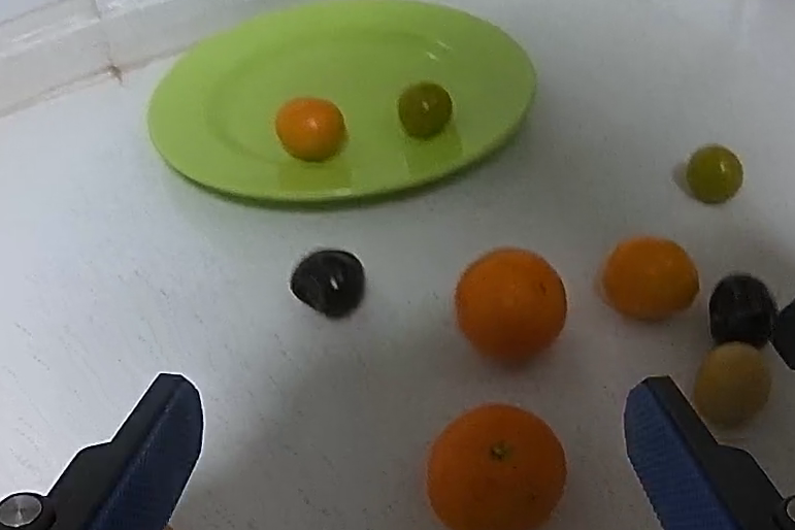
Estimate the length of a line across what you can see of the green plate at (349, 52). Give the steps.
Actual span ~ 21.4 cm
Edge pixels: (148, 114), (534, 86)
Apparent span = sqrt((534 - 148)**2 + (114 - 86)**2) = 387 px
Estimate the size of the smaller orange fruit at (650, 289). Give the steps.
Actual span ~ 3.2 cm
Edge pixels: (650, 236), (650, 321)
Apparent span = 321 - 236 = 85 px
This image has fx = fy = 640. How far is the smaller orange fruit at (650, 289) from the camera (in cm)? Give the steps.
Depth = focal length * actual span / apparent span = 640 * 3.2 / 85 = 24.1 cm
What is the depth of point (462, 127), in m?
0.318
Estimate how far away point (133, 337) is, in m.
0.237
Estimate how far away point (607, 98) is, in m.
0.361
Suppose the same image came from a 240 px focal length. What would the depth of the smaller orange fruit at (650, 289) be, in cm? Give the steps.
Depth = focal length * actual span / apparent span = 240 * 3.2 / 85 = 9.0 cm
